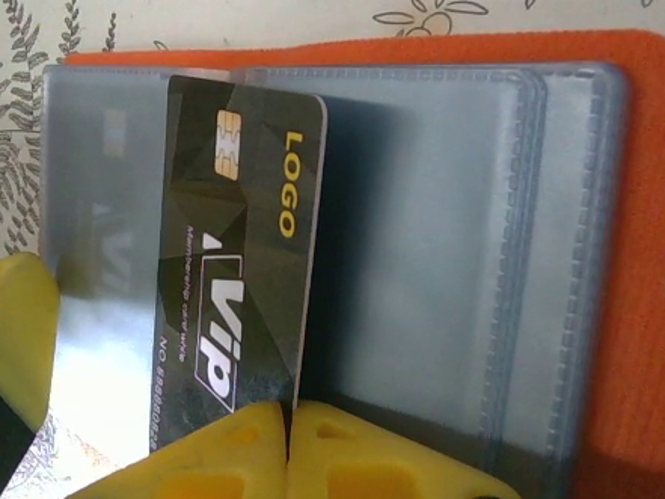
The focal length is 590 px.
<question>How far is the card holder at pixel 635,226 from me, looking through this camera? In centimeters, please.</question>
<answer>7.3 cm.</answer>
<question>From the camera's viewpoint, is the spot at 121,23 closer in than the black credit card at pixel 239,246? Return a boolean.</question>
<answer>False</answer>
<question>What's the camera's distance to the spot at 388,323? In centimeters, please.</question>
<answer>9.0 cm.</answer>
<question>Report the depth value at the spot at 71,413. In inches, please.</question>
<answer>6.3 in.</answer>
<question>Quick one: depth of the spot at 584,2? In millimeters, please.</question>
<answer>83 mm.</answer>
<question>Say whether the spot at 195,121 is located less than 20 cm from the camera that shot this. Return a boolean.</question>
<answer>True</answer>
